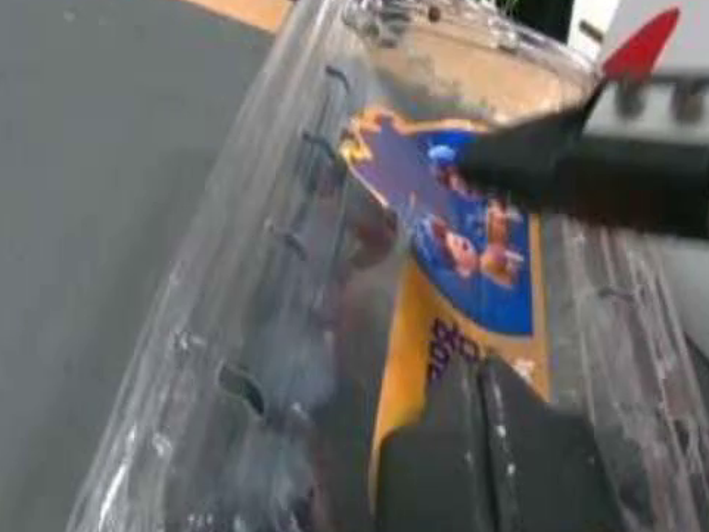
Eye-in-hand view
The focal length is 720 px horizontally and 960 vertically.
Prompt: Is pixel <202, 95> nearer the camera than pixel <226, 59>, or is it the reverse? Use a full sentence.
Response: Between pixel <226, 59> and pixel <202, 95>, the nearer to the camera turns out to be pixel <202, 95>.

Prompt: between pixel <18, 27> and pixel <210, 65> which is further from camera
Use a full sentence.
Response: Ranking pixel <18, 27> and pixel <210, 65> by depth, the farther comes out as pixel <210, 65>.

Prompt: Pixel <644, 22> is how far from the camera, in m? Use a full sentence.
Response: From the lens, pixel <644, 22> is about 0.378 m away.

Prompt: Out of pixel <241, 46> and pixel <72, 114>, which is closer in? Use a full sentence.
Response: In the comparison between pixel <241, 46> and pixel <72, 114>, the closer to the camera is pixel <72, 114>.

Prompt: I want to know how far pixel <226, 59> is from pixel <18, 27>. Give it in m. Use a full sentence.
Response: The direct distance between pixel <226, 59> and pixel <18, 27> works out to 0.098 m.

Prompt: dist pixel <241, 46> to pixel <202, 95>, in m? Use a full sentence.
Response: Measured in 3D, the distance from pixel <241, 46> to pixel <202, 95> is 0.084 m.

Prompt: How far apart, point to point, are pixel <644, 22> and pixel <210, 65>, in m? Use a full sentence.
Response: The distance of pixel <644, 22> from pixel <210, 65> is about 0.225 m.

